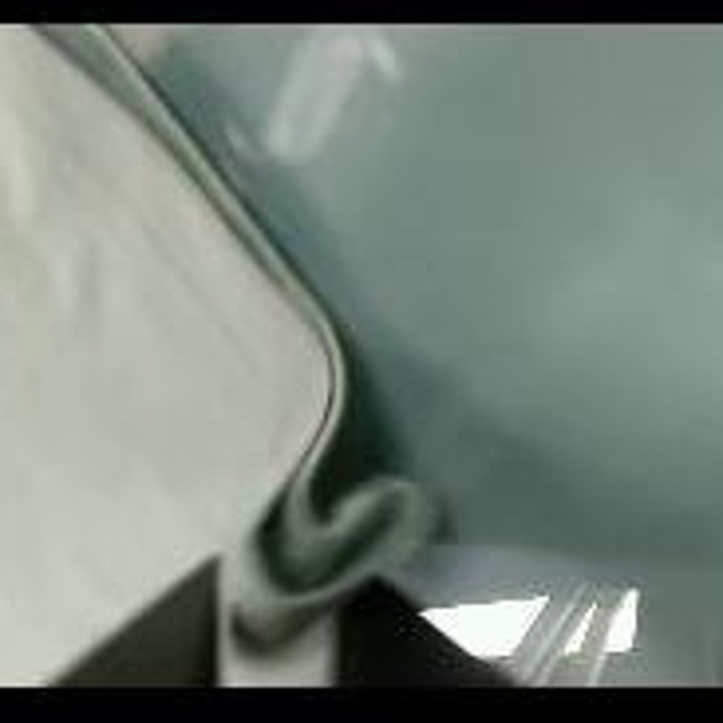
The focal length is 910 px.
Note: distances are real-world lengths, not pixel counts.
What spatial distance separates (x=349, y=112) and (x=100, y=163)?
62 millimetres

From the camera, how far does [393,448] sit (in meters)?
0.168

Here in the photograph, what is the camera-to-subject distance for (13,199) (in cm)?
19.1

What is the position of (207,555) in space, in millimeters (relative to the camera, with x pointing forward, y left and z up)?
(214, 37, -47)

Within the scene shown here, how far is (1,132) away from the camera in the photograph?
184 mm

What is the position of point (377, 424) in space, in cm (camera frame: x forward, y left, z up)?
(16.7, -0.3, -1.2)

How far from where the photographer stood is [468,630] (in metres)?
0.179

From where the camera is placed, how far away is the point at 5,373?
0.221 metres

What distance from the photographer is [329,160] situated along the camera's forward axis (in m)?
0.143

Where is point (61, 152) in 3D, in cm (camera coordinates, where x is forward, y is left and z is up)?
(17.9, 6.0, 4.2)

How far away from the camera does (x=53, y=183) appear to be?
0.184 m

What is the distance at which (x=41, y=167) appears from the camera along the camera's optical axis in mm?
183

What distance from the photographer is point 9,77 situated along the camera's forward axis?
174mm
